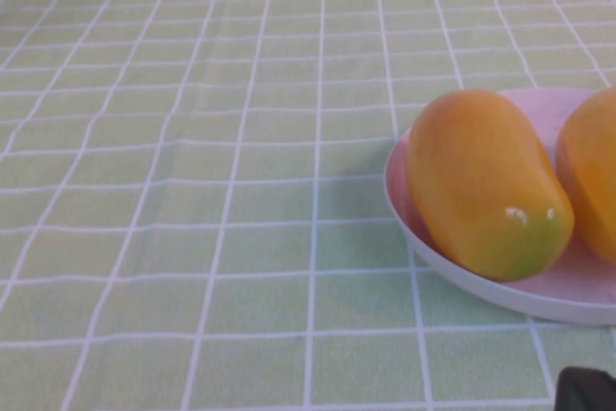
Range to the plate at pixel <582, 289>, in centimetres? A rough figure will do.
30 centimetres.
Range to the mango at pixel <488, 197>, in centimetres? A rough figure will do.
27 centimetres.
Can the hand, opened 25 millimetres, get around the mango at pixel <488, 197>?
No.
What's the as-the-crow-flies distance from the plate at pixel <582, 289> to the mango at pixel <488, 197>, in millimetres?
68 millimetres.
